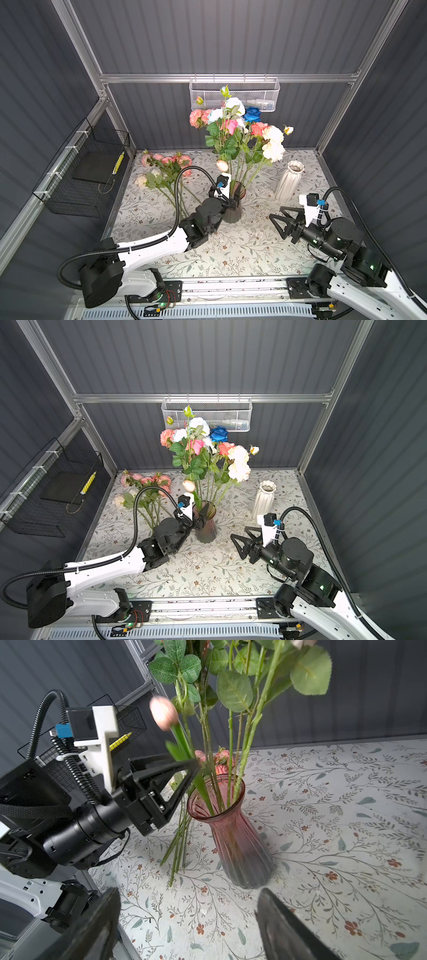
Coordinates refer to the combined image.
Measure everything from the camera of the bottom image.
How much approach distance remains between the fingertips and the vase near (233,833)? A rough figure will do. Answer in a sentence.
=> Projected onto the approach axis, the distance from the fingertips to the vase near (233,833) comes to 18 centimetres.
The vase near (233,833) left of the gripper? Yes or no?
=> no
